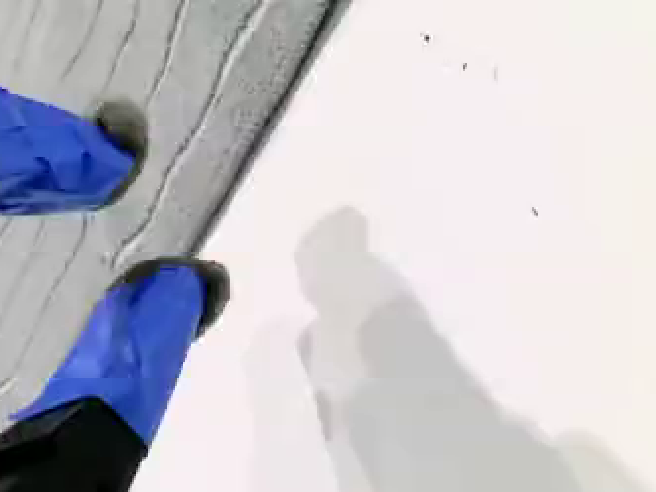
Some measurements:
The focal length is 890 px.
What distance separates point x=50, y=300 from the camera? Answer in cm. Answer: 24.6 centimetres
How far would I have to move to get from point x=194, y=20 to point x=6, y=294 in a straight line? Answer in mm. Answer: 130 millimetres
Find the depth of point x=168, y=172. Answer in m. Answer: 0.194 metres
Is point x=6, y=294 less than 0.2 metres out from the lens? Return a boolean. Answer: false
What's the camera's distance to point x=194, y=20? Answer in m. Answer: 0.190 metres
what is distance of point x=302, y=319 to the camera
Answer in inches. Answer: 6.0 inches
